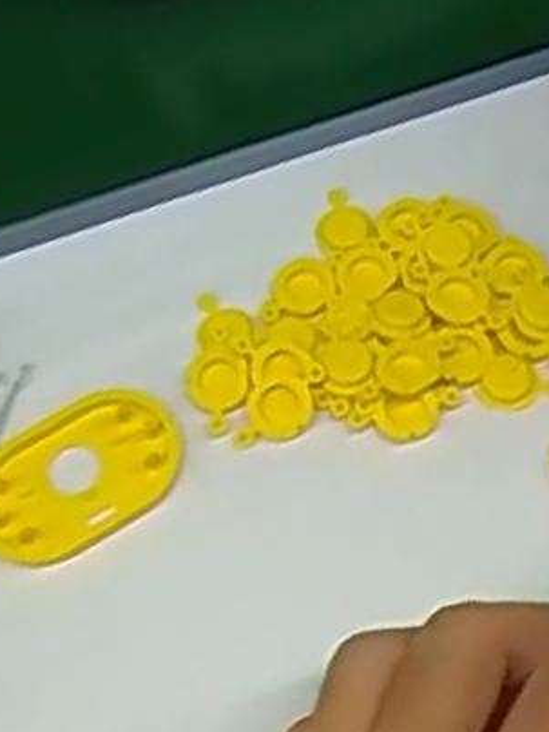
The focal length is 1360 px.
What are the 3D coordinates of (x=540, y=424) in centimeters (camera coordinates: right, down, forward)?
(7.2, 1.6, 36.3)

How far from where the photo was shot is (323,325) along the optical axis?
14.77 inches

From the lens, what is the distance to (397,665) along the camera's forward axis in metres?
0.30

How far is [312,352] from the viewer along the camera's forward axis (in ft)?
1.22

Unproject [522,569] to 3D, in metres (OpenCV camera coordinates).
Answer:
(0.064, 0.052, 0.351)

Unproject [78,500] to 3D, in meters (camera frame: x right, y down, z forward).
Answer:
(-0.050, 0.035, 0.364)

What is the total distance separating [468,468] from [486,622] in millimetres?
60

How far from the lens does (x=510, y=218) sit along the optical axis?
39.2 centimetres

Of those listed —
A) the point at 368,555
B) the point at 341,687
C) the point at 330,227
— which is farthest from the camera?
the point at 330,227

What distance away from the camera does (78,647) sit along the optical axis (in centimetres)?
35.0

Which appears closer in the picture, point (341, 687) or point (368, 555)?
point (341, 687)

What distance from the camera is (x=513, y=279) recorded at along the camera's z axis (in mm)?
377

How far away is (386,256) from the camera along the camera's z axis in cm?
38.3

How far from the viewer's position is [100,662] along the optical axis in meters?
0.35

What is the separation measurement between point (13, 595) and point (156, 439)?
2.07 inches

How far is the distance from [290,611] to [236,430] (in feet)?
0.16

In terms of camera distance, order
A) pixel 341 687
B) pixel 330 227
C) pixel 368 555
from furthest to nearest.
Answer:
pixel 330 227 → pixel 368 555 → pixel 341 687

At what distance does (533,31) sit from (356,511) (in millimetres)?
670

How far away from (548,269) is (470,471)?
64mm

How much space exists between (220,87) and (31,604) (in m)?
0.23

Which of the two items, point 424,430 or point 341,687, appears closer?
point 341,687

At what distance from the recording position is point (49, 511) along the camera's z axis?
363mm

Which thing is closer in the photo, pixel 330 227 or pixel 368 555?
pixel 368 555
